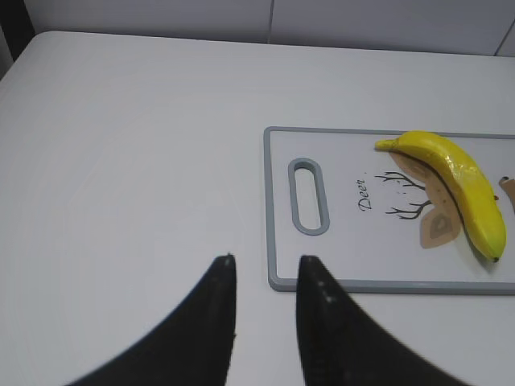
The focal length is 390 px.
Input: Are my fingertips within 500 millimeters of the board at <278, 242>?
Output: yes
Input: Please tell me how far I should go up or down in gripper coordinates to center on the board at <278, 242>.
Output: down: 130 millimeters
